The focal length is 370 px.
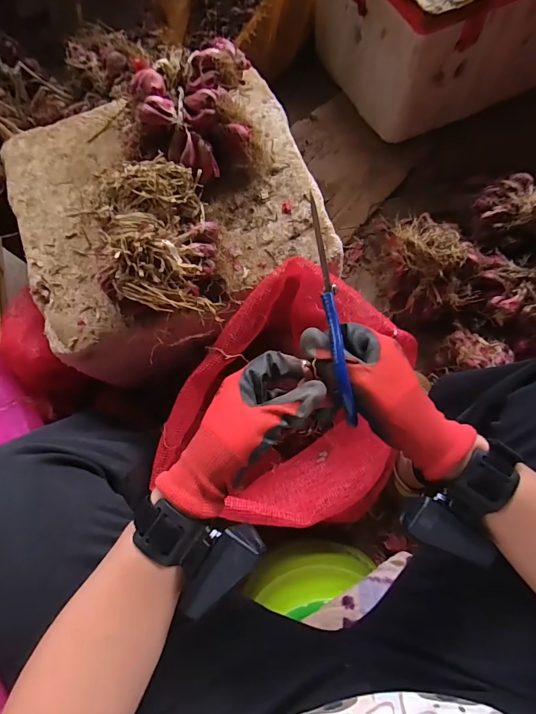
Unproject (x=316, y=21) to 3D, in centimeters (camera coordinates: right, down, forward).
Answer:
(12.4, -85.1, 94.9)

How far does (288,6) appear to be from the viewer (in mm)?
907

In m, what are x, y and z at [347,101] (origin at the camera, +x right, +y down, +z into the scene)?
(0.210, -0.678, 0.990)

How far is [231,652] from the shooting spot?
0.357m

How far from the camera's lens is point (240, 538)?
270mm

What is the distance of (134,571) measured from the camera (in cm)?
26.5

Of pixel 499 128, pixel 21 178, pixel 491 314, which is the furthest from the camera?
pixel 499 128

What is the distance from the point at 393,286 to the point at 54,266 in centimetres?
63.6

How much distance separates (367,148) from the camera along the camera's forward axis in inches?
36.82

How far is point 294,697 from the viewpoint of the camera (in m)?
0.333

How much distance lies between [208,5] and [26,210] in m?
0.899

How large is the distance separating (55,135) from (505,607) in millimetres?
844

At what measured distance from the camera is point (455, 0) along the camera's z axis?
0.648m

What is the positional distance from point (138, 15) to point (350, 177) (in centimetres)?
94.3

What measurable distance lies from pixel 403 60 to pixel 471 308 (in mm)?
517

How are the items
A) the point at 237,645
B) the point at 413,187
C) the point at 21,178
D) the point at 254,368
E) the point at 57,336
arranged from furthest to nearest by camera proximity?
1. the point at 413,187
2. the point at 21,178
3. the point at 57,336
4. the point at 237,645
5. the point at 254,368

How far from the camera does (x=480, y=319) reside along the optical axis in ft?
2.611

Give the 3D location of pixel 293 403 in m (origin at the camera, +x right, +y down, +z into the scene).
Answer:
(0.019, 0.036, 0.289)

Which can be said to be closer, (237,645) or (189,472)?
(189,472)

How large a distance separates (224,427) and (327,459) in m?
0.312

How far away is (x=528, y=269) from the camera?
788 millimetres

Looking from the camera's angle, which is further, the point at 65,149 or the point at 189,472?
the point at 65,149

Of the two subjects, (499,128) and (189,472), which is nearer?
(189,472)
